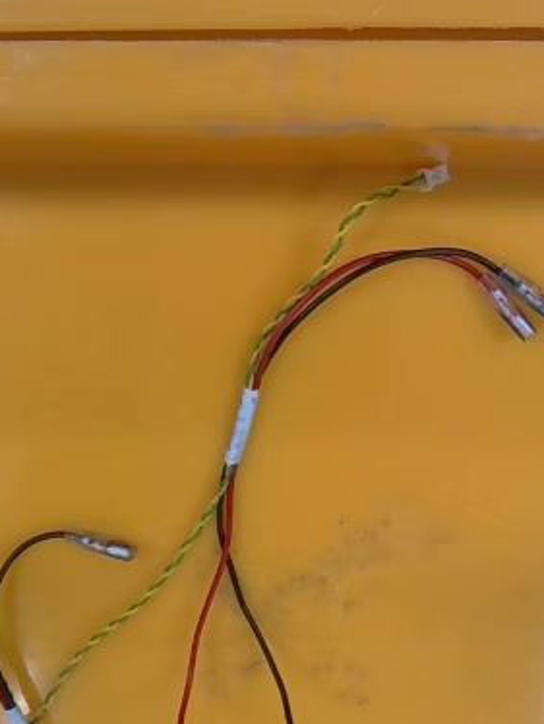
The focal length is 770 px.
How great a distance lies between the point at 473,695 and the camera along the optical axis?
244 mm

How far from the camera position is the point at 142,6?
0.469ft

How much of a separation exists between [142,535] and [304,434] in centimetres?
6.0

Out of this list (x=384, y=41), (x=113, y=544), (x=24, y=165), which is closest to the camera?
(x=384, y=41)

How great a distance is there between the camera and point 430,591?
236 mm

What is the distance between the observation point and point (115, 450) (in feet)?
0.747

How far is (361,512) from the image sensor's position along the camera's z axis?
0.231 metres

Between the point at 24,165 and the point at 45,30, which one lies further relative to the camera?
the point at 24,165

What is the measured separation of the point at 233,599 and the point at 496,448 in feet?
0.308

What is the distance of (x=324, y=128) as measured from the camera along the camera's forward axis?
0.148 meters

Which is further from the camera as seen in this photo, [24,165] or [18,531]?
[18,531]

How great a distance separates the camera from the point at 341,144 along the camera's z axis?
157mm

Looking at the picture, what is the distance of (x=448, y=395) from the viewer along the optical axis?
0.732 feet

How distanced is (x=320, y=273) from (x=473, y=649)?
5.12 inches

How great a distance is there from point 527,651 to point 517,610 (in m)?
0.016

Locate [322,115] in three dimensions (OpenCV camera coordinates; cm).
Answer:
(0.9, -4.6, 14.6)

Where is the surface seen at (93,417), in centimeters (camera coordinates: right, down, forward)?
(-5.3, 1.7, 22.5)

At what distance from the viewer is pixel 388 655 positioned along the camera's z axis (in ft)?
0.791

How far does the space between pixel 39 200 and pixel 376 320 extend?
0.099 metres

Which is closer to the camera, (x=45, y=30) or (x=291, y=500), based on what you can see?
(x=45, y=30)

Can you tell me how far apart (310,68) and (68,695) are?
0.208 m

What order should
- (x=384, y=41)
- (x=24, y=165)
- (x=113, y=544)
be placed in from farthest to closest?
1. (x=113, y=544)
2. (x=24, y=165)
3. (x=384, y=41)

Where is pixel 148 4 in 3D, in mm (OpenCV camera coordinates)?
(-23, -65, 143)
